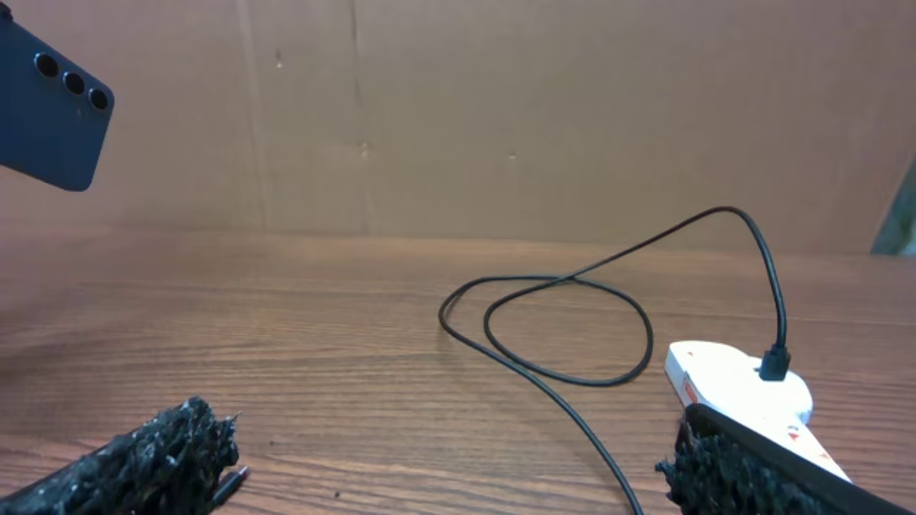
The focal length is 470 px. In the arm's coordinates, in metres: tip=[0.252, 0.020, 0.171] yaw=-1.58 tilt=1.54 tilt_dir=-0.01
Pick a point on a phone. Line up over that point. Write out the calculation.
Phone: at (50, 122)
Where the gripper would land: below the picture
Error right in the picture: about -0.243 m
Error up in the picture: about 0.210 m
Picture right, in the arm's axes = (cos(yaw), sin(yaw)) = (cos(-1.58), sin(-1.58)) = (-0.009, -1.000)
Picture up, in the arm's axes = (-sin(yaw), cos(yaw)) = (1.000, -0.009)
Move = error right * picture right + error up * picture up = -0.243 * (-0.009, -1.000) + 0.210 * (1.000, -0.009) = (0.212, 0.241) m
Target = tip + move = (0.252, 0.020) + (0.212, 0.241) = (0.464, 0.261) m
Distance to move = sqrt(0.212^2 + 0.241^2) = 0.321 m
Lined up to begin with (within 0.02 m)? 0.321 >= 0.02, so no
